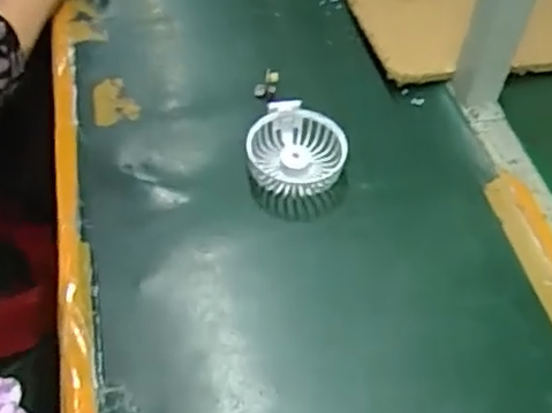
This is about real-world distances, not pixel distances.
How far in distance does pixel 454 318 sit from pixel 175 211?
257 mm

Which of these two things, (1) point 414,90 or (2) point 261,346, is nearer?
(2) point 261,346

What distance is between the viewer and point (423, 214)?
2.070 ft

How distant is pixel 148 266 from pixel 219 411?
0.139 m

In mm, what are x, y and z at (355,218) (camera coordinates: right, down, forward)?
(71, 10, 635)

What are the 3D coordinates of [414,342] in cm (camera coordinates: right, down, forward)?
(10.7, 10.5, 55.9)

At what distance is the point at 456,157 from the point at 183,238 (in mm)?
266

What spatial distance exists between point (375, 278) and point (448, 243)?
0.245ft

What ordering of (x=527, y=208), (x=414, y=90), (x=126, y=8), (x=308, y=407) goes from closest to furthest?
1. (x=308, y=407)
2. (x=527, y=208)
3. (x=414, y=90)
4. (x=126, y=8)

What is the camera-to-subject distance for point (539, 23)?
77.5 centimetres

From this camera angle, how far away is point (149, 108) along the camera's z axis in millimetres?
694

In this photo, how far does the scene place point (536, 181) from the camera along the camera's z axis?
0.659m

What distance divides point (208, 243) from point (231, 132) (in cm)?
11.7

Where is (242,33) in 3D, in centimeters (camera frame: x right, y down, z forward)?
(-3.7, -19.2, 77.7)

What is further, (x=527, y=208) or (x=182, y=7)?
(x=182, y=7)

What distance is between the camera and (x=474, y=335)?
561 mm

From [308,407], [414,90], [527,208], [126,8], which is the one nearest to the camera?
[308,407]

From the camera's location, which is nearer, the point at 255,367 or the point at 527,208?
the point at 255,367

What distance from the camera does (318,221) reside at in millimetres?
634

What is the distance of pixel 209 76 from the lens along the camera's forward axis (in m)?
0.728

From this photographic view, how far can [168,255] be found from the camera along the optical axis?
604 mm

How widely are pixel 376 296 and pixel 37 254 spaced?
721mm

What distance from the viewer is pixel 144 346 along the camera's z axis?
0.546 metres
